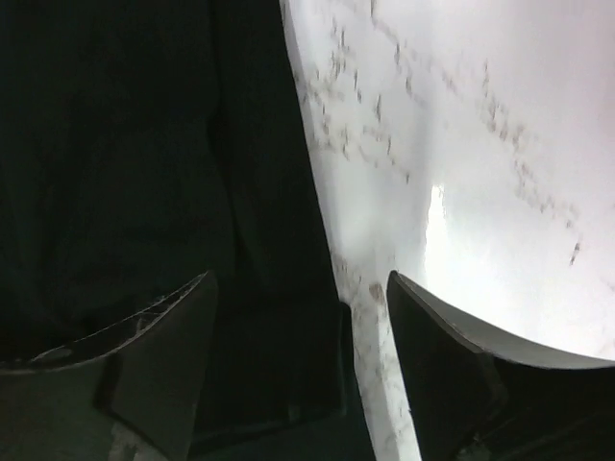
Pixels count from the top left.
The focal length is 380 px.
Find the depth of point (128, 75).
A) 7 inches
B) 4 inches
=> A
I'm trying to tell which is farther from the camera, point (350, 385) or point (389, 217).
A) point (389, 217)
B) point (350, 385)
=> B
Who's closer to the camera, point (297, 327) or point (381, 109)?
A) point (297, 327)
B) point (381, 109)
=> B
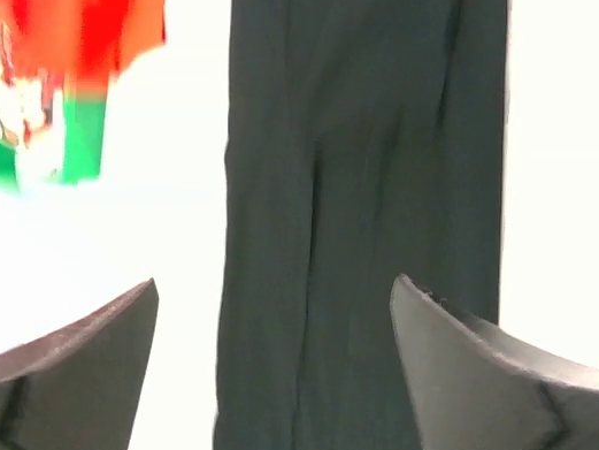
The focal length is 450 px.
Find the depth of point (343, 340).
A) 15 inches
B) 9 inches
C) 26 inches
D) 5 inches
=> A
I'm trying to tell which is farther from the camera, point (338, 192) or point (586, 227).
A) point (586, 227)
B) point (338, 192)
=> B
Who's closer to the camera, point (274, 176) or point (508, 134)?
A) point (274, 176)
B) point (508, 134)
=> B
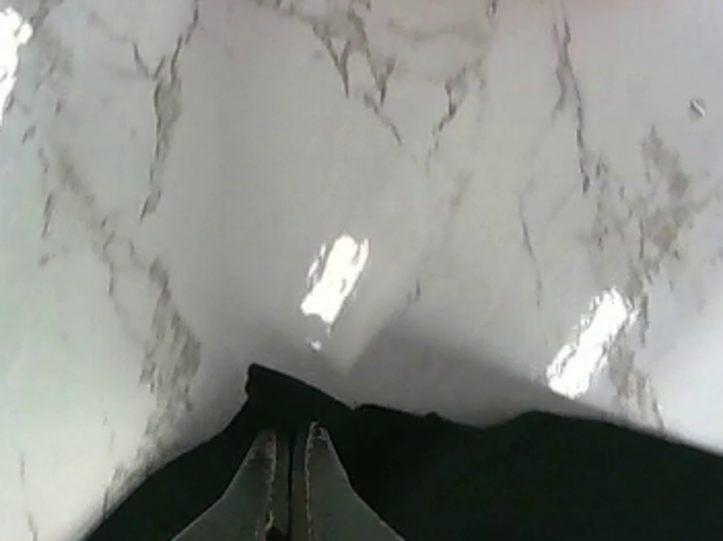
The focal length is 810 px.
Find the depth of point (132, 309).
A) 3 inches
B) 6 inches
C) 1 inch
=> B
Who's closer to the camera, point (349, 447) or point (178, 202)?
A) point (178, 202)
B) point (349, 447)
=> A
